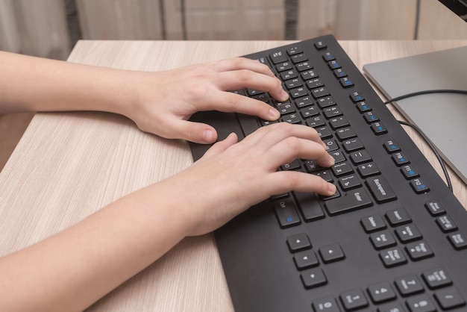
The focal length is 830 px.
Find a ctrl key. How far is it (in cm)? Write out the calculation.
Position in the image: (286, 213)
Endpoints: (280, 200), (292, 225)
Size in the image = sqrt((292 - 280)**2 + (225 - 200)**2) = 28 px
Real size ~ 2.0 cm
Distance = focal length * real size / size in the image = 830 * 2.0 / 28 = 59.3 cm
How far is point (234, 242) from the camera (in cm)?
57.5
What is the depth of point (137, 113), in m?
0.690
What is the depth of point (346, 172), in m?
0.604
